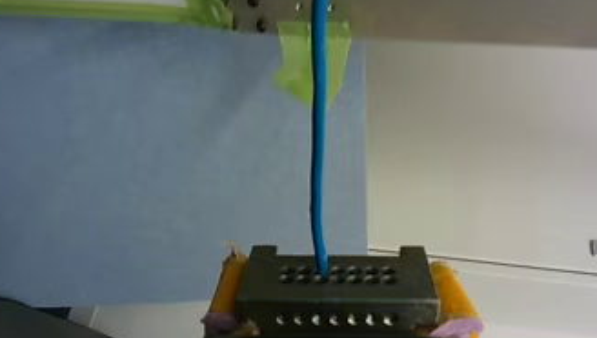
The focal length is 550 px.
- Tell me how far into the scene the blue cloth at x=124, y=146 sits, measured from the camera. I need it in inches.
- The camera is 30.6 inches from the blue cloth at x=124, y=146.
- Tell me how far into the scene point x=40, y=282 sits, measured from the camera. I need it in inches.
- The camera is 35.9 inches from point x=40, y=282.
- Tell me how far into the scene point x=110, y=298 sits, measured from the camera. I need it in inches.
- The camera is 36.6 inches from point x=110, y=298.
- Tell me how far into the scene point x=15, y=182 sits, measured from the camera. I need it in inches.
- The camera is 31.9 inches from point x=15, y=182.
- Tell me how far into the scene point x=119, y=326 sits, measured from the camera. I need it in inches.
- The camera is 43.5 inches from point x=119, y=326.
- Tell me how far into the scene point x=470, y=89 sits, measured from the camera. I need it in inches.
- The camera is 33.5 inches from point x=470, y=89.
